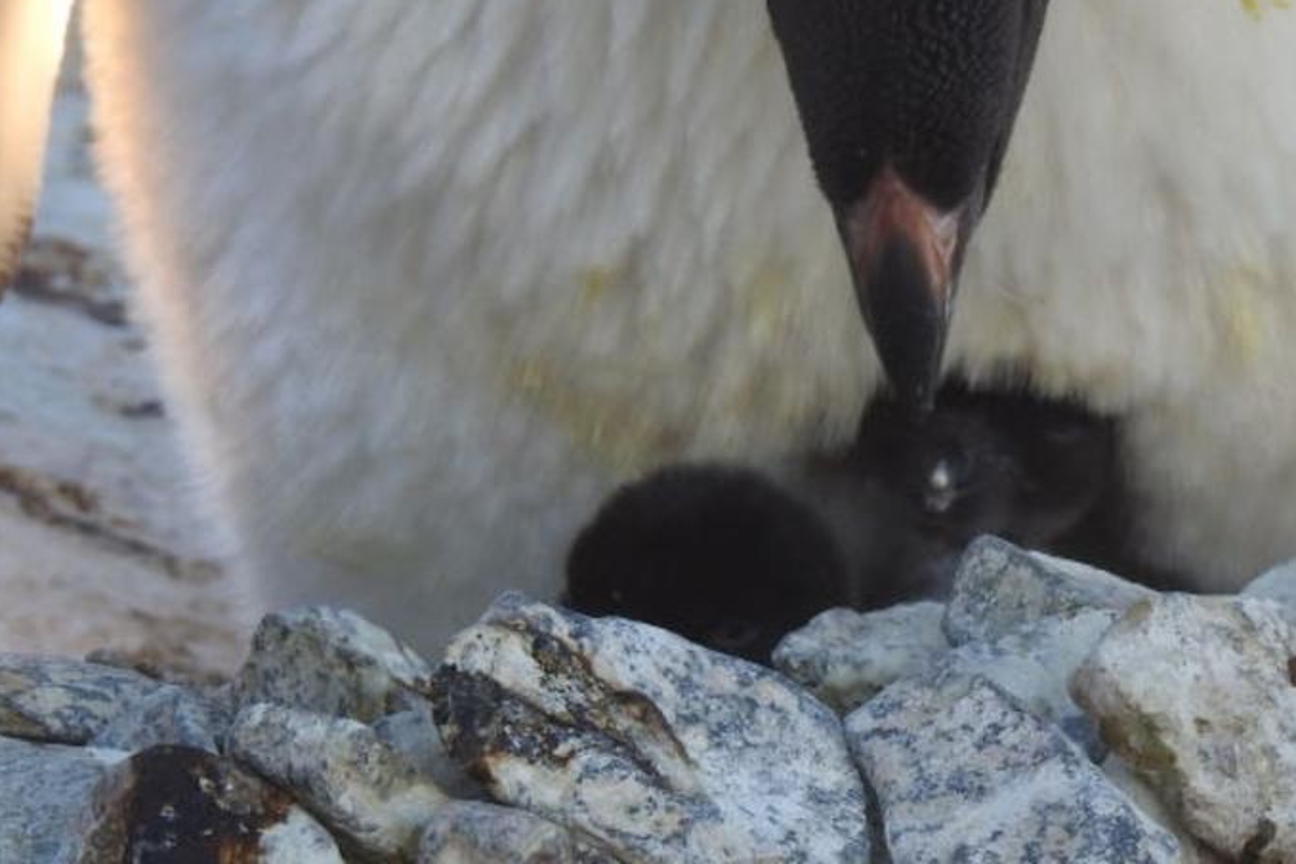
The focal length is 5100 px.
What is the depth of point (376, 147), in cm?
107.0
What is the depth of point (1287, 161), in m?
1.050
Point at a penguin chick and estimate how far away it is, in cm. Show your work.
Pixel: (707, 559)
Endpoints: (573, 550), (846, 569)
Span in pixels = √((846 - 573)² + (569 - 550)²) = 274 px
Real span ≈ 5.8 cm
Distance from the camera = focal length · real span / span in pixels = 5100 · 5.8 / 274 = 108.0 cm
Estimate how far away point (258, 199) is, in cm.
109.5
